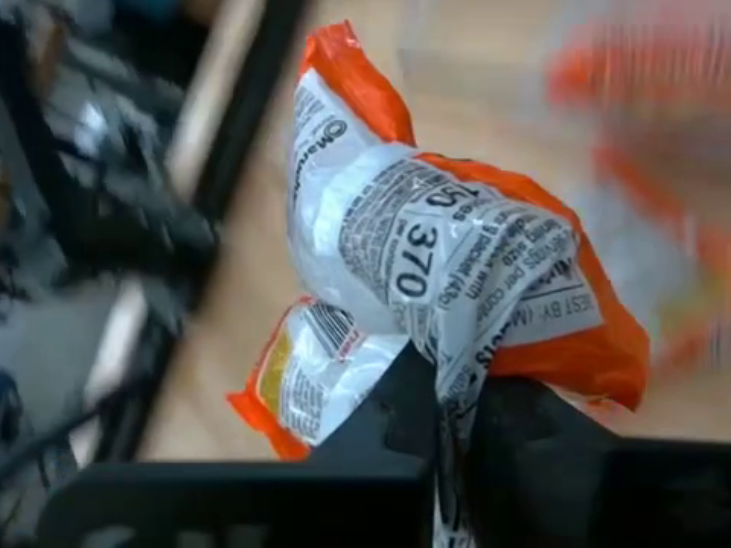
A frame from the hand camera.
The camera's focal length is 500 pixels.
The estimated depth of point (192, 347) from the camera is 53.5 centimeters.
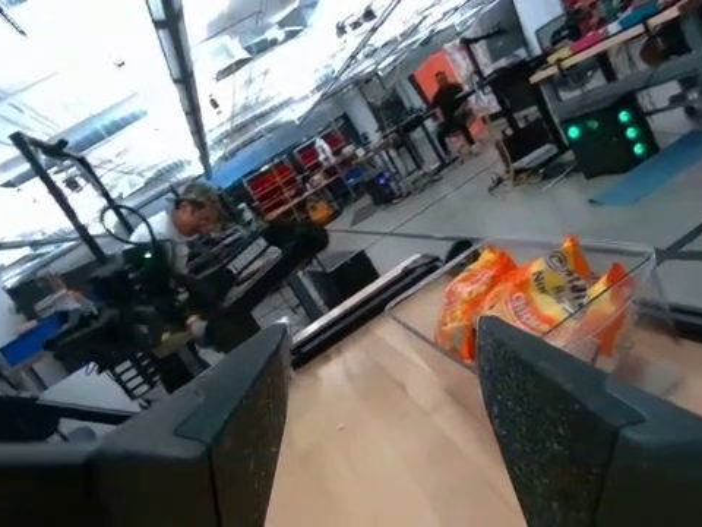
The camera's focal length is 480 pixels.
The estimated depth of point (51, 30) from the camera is 271.5 centimeters.
